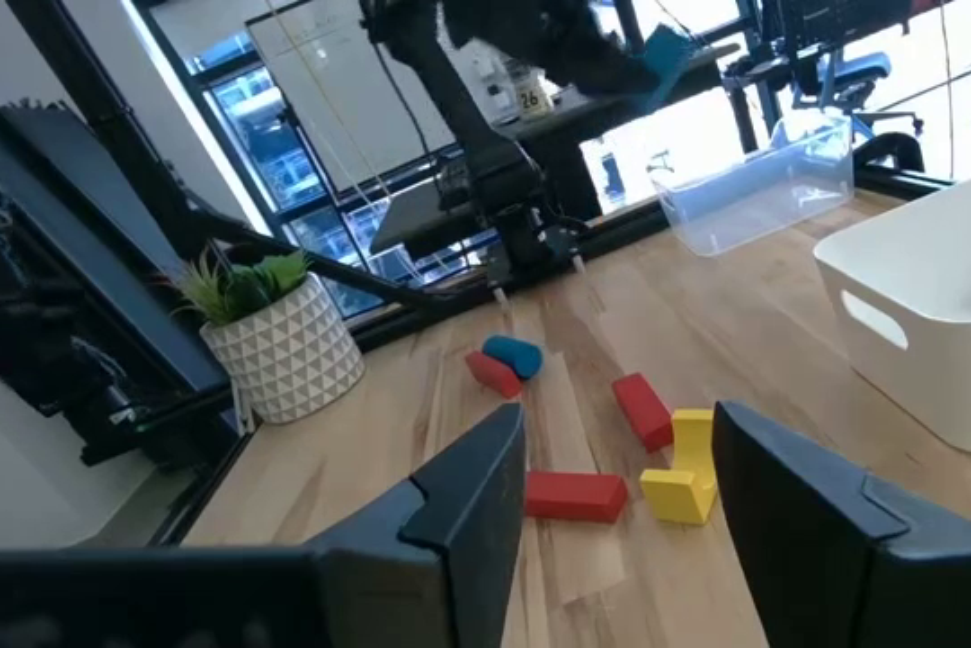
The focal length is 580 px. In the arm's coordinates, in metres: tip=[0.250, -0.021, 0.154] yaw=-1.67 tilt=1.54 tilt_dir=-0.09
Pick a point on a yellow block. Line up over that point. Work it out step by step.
Yellow block: at (680, 488)
Going straight down, the gripper lands: below the image
Offset right in the image ≈ -0.003 m
Offset up in the image ≈ 0.152 m
Image right, in the arm's axes = (cos(yaw), sin(yaw)) = (cos(-1.67), sin(-1.67)) = (-0.099, -0.995)
Image up, in the arm's axes = (-sin(yaw), cos(yaw)) = (0.995, -0.099)
Move = offset right × image right + offset up × image up = -0.003 × (-0.099, -0.995) + 0.152 × (0.995, -0.099) = (0.152, -0.012) m
Target = tip + move = (0.250, -0.021) + (0.152, -0.012) = (0.402, -0.033) m
Length of the move = √(0.152² + (-0.012)²) = 0.152 m
Lined up before moving (within 0.02 m)? 0.152 ≥ 0.02, so no
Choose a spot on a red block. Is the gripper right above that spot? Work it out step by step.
Red block: at (565, 495)
Going straight down, the gripper lands: below the image
Offset right in the image ≈ -0.070 m
Offset up in the image ≈ 0.188 m
Image right, in the arm's axes = (cos(yaw), sin(yaw)) = (cos(-1.67), sin(-1.67)) = (-0.099, -0.995)
Image up, in the arm's axes = (-sin(yaw), cos(yaw)) = (0.995, -0.099)
Move = offset right × image right + offset up × image up = -0.070 × (-0.099, -0.995) + 0.188 × (0.995, -0.099) = (0.194, 0.051) m
Target = tip + move = (0.250, -0.021) + (0.194, 0.051) = (0.444, 0.030) m
Length of the move = √(0.194² + 0.051²) = 0.201 m
Lined up (within 0.02 m)? 0.201 ≥ 0.02, so no
